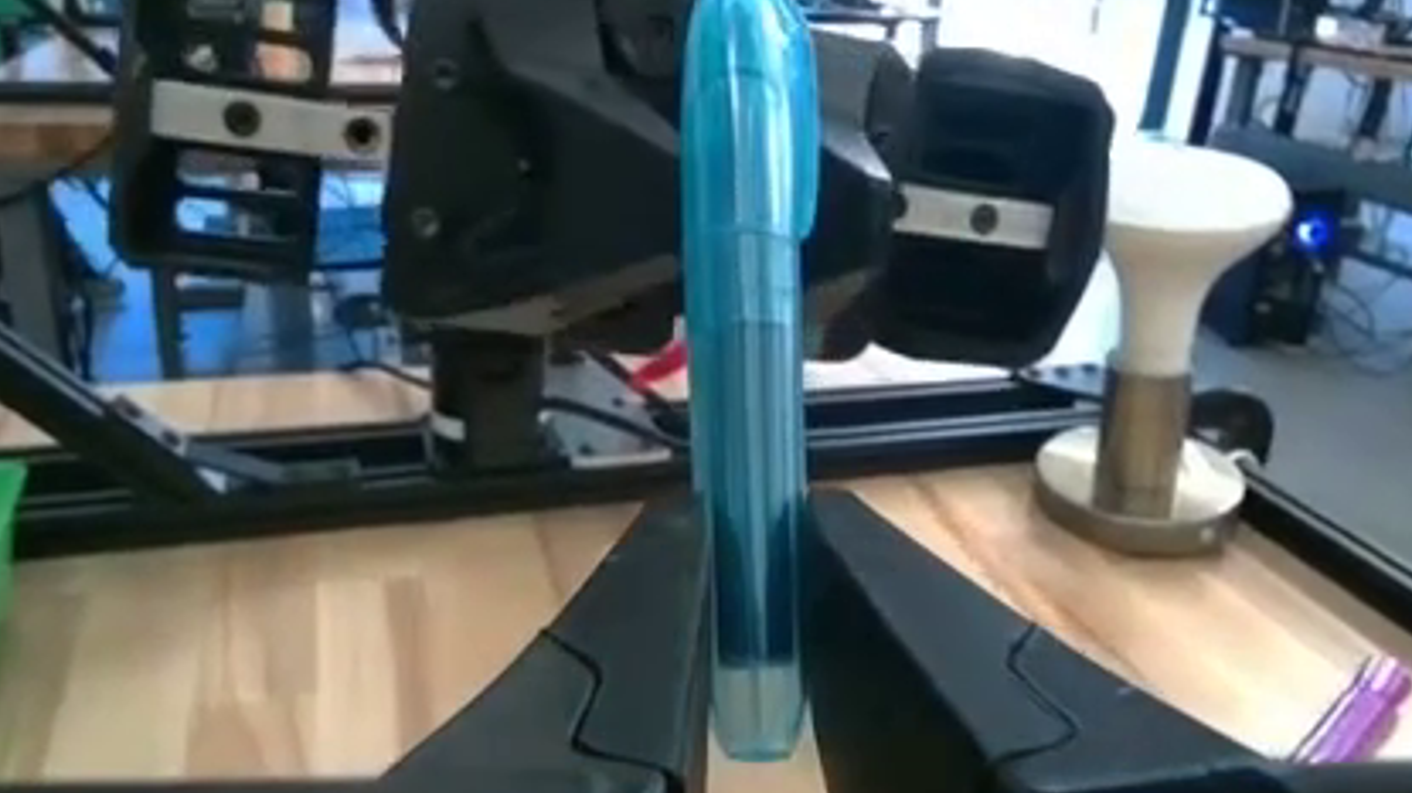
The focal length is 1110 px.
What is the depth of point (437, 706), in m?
0.399
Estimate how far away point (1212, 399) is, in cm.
60.6
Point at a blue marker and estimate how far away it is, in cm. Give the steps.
Pixel: (753, 66)
Edges: (692, 355), (801, 355)
Apparent size = 801 - 692 = 109 px
True size: about 1.0 cm
Distance = focal length * true size / apparent size = 1110 * 1.0 / 109 = 10.2 cm
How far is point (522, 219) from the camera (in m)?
0.183
